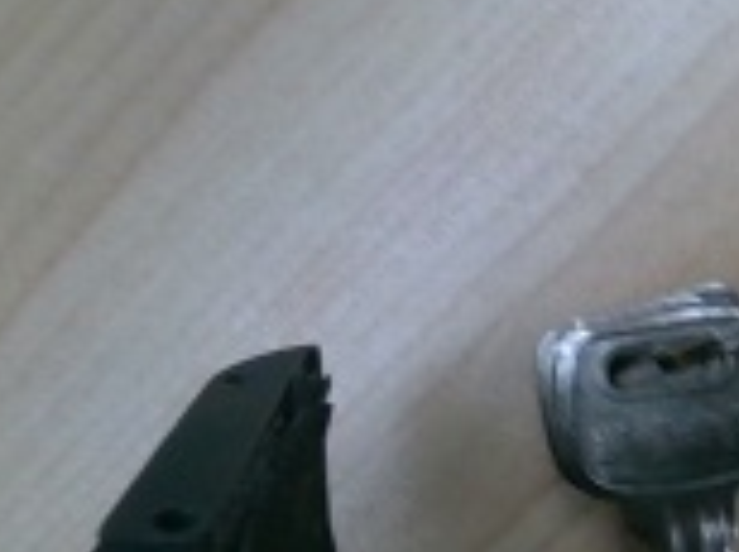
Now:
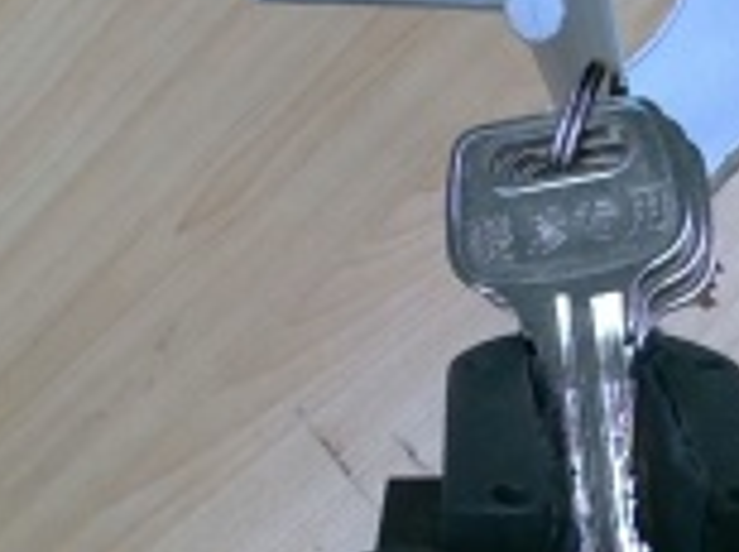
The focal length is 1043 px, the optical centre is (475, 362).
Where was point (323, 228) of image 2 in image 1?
out of view
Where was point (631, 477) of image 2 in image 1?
moved
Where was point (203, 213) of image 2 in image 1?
out of view
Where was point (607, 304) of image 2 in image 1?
moved
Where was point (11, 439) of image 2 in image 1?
out of view
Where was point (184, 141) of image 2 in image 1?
out of view
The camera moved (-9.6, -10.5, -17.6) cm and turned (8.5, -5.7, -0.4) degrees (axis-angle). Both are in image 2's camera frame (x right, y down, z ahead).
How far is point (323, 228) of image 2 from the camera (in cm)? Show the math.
Match in image 1: out of view, so can't triangulate
Estimated depth ≈ 35.9 cm
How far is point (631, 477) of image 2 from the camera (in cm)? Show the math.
Match in image 1: it moved, so can't triangulate
Estimated depth ≈ 10.0 cm
